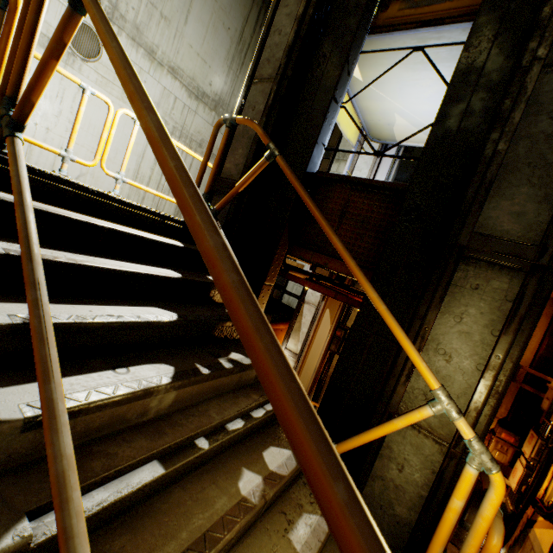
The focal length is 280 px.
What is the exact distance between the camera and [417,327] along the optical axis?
7.80ft

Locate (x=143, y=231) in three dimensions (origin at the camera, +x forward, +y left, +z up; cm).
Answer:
(285, 138, 47)

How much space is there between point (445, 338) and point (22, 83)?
3.73 meters

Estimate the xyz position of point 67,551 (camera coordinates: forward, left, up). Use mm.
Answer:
(919, 694, -915)

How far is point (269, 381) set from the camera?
1.96ft

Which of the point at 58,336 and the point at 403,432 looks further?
the point at 403,432

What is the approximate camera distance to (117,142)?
7953 mm

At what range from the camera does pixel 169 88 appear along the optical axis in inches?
338

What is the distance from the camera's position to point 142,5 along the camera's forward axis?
735 centimetres

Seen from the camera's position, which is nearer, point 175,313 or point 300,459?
point 300,459

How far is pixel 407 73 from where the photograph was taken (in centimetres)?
422

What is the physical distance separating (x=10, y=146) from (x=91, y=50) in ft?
24.4

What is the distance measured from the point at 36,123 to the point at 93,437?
823cm

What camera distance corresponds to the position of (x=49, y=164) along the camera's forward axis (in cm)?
695

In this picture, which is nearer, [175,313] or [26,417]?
[26,417]

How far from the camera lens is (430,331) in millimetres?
2314

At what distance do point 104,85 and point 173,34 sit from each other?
2.70 m

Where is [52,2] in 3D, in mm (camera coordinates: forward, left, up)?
(6070, 4923, 6023)

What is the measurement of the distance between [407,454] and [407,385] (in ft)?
1.85

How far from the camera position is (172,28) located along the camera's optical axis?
809 centimetres

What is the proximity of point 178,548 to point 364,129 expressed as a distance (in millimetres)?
7005

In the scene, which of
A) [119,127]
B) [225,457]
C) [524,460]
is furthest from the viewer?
[119,127]

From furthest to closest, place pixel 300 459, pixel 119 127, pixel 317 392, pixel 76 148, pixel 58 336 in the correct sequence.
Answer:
pixel 317 392, pixel 119 127, pixel 76 148, pixel 58 336, pixel 300 459
